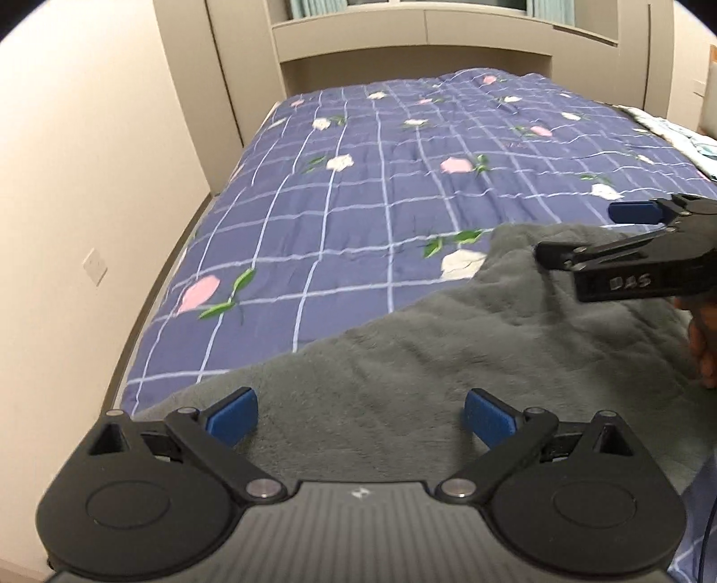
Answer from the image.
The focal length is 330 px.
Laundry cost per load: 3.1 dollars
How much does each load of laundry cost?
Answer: Each load of laundry costs 3.1 dollars.
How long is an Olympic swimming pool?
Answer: 50 metres
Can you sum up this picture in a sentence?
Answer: A grey piece of fabric lies on a bed with a blue checked, flowered cover, with black gripper parts in the foreground and another black gripper held at the right.
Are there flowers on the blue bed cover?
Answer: Yes, there are.
distance camera the surface at (265, 115)
Roughly is fine.
Answer: 1.34 m
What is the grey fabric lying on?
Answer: The grey fabric is lying on the blue checked bed cover.
